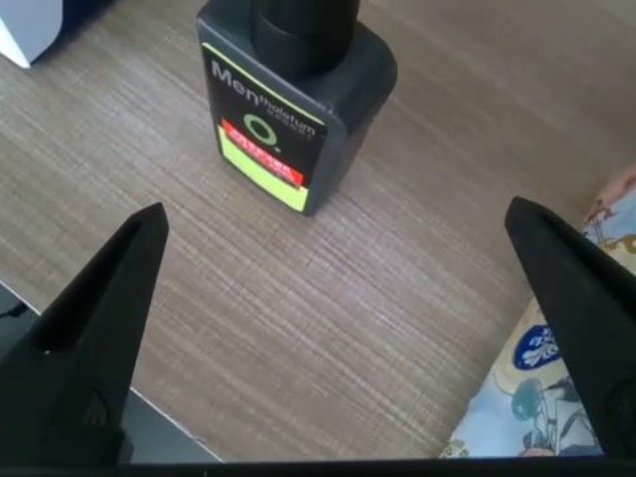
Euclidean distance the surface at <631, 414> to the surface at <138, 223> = 4 inches
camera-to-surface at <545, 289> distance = 4 inches
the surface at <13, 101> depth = 9 inches
